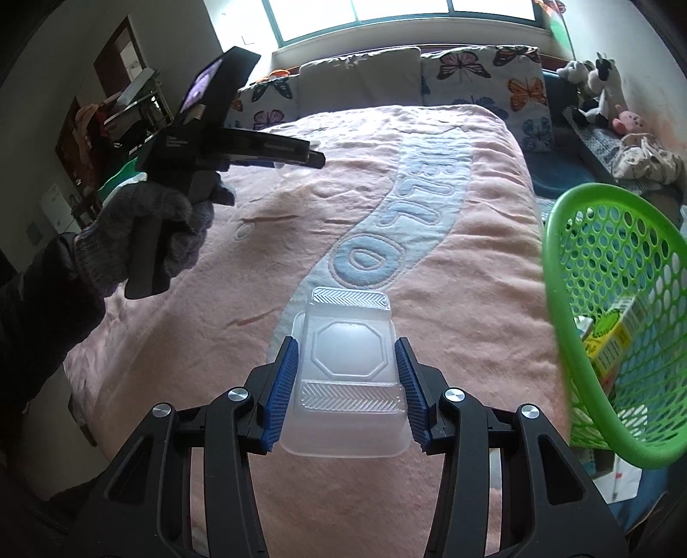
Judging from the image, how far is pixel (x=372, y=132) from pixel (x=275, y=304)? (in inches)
About 12.5 in
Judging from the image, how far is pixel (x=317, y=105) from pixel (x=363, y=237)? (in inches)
About 44.6 in
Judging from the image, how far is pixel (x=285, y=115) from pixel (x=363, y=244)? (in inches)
About 48.1 in
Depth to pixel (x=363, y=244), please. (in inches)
About 8.3 in
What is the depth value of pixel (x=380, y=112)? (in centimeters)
About 44.4 cm
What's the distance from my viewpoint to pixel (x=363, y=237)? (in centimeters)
About 21.6 cm
